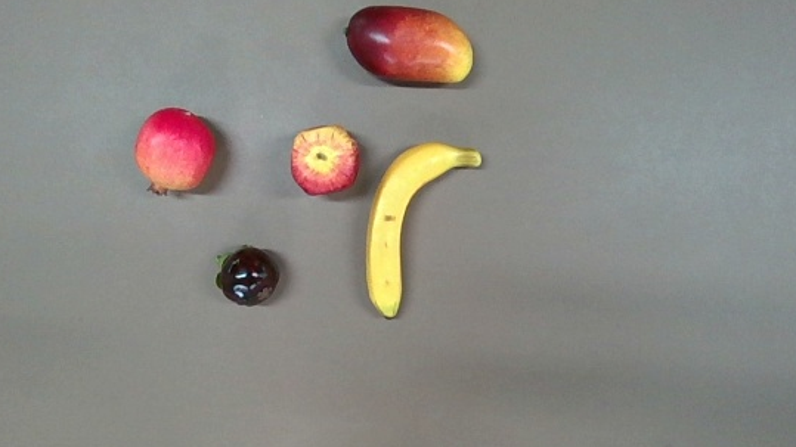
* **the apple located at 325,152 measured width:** 0.064 metres
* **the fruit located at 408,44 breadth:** 0.064 metres
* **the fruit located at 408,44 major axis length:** 0.114 metres
